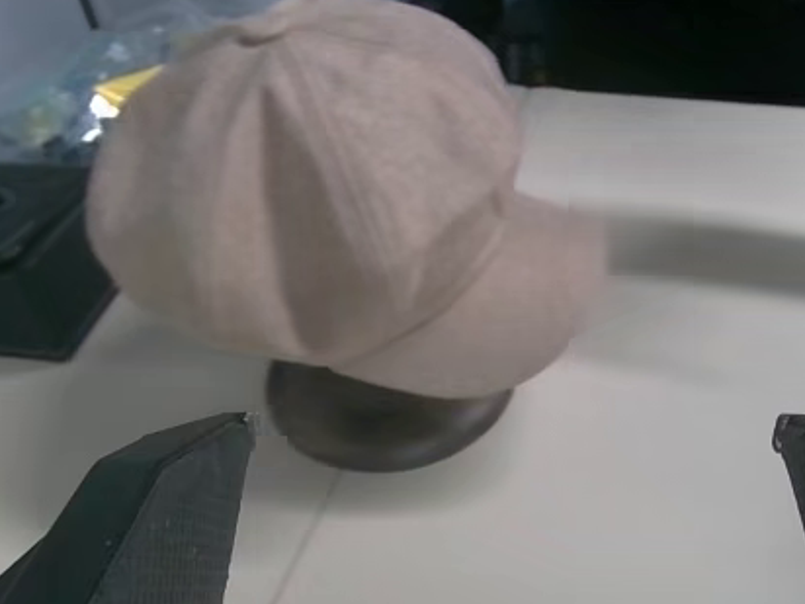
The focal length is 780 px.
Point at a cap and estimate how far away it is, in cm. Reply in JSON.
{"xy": [327, 180], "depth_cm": 28.5}
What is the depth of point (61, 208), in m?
0.528
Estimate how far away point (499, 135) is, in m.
0.323
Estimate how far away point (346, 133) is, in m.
0.287
